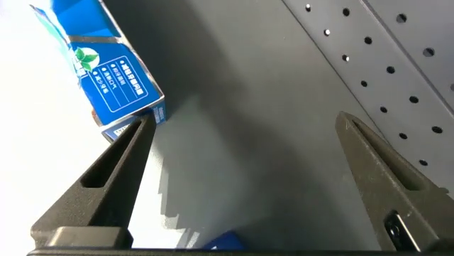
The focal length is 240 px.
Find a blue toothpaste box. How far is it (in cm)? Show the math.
Pixel: (118, 85)
Edge pixels: (77, 75), (130, 45)
Span in pixels = sqrt((130 - 77)^2 + (75 - 45)^2) = 61 px
Actual span: about 3.2 cm
Distance from the camera = focal length * actual span / span in pixels = 240 * 3.2 / 61 = 12.6 cm
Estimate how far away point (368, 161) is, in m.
0.098
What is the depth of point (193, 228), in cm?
15.5
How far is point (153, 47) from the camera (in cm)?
17.9
